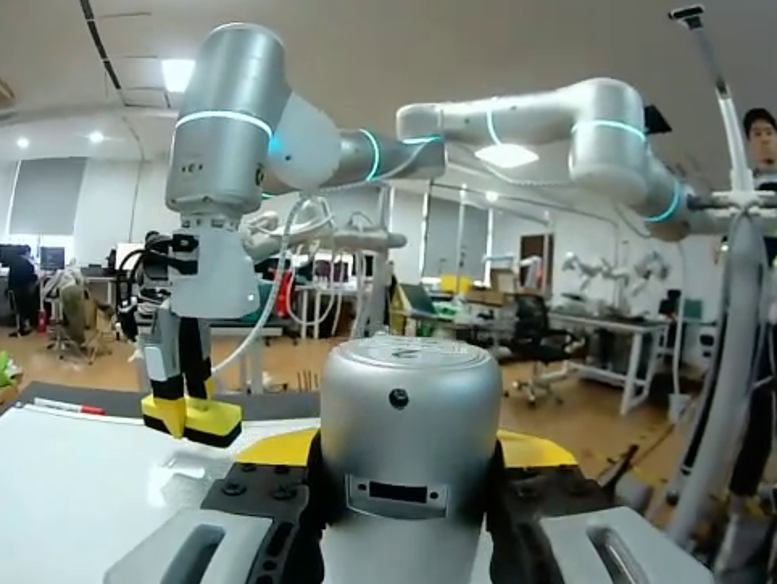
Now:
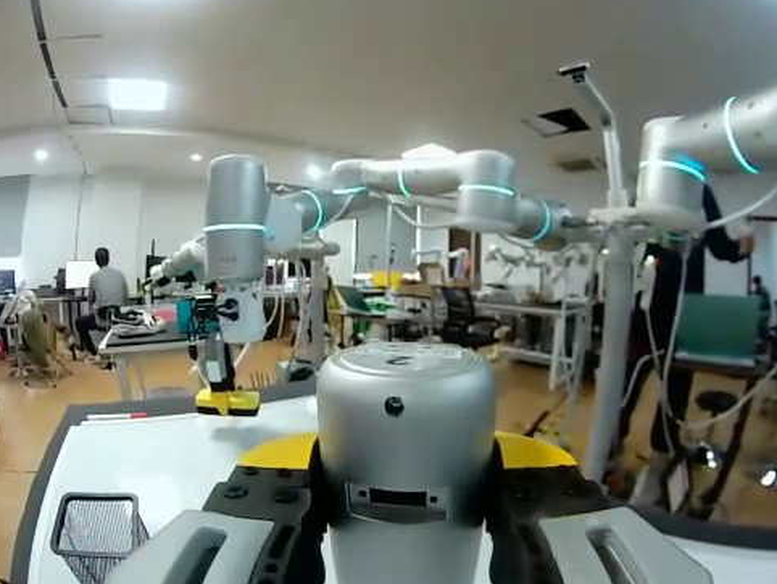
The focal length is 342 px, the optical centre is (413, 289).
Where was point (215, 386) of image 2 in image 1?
[159, 387]
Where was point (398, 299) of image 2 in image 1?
[467, 305]
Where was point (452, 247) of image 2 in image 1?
[524, 255]
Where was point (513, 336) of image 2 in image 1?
[584, 352]
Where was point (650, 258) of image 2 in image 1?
out of view
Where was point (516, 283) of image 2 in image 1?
[591, 295]
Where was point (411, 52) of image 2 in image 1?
[485, 34]
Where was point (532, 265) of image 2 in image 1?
[609, 277]
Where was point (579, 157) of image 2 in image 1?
hidden
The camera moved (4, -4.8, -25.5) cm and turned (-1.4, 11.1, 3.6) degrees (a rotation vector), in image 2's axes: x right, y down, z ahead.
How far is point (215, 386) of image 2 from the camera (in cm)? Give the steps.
Match in image 1: (159, 387)
Lens distortion: too large to triangulate
Estimated depth ≈ 44.3 cm
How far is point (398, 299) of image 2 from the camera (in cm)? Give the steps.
Match in image 1: (467, 305)
Lens distortion: small
Corrected for the turn = (467, 305) rotated by (1.4, -11.1, -3.6) degrees = (401, 295)
Disparity in y = 295 − 299 = -4 px, too small to triangulate
Estimated depth ≈ 484.7 cm
